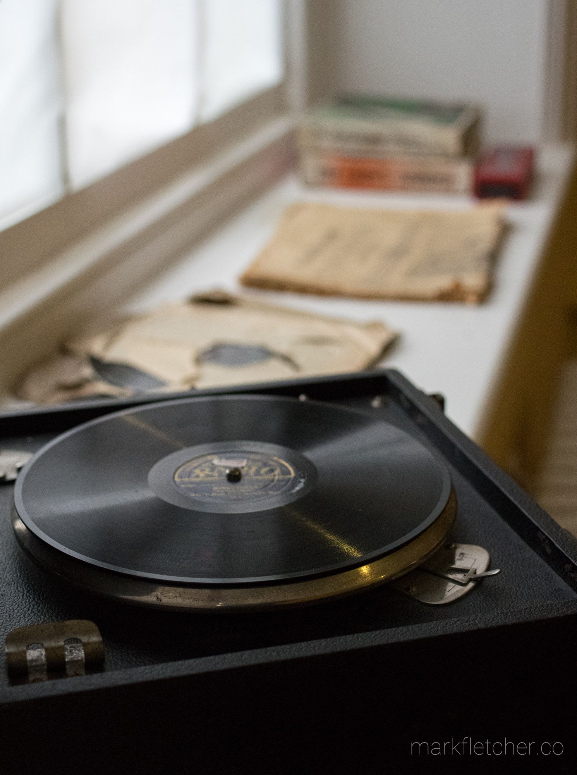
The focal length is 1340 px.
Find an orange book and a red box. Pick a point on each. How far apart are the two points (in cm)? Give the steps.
Orange book: at (387, 173), depth ≈ 158.6 cm
Red box: at (504, 173), depth ≈ 153.5 cm
Difference in the image plane ≈ 13.0 cm
Depth difference = 158.6 - 153.5 = 5.1 cm
Total distance = sqrt(difference in the image plane^2 + depth difference^2) = sqrt(13.0^2 + 5.1^2) = 14.0 cm
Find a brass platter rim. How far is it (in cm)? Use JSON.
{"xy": [244, 592], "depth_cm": 69.9}
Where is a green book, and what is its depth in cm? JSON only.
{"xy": [392, 127], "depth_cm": 155.1}
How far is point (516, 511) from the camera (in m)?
0.766
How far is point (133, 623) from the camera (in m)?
0.708
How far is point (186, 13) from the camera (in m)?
1.417
